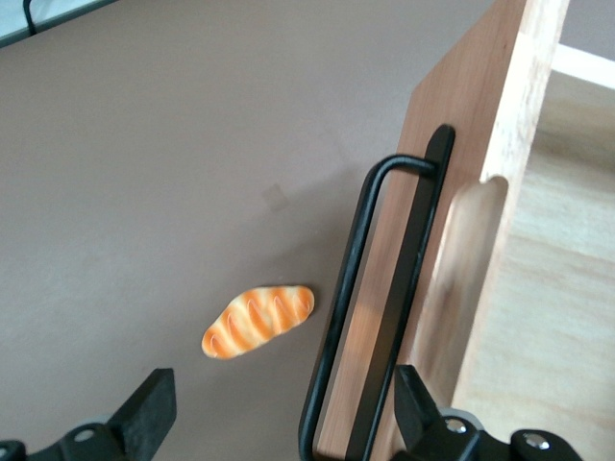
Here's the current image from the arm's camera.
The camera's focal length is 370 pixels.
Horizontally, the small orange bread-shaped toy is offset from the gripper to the left.
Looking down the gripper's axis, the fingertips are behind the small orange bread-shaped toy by 230 millimetres.
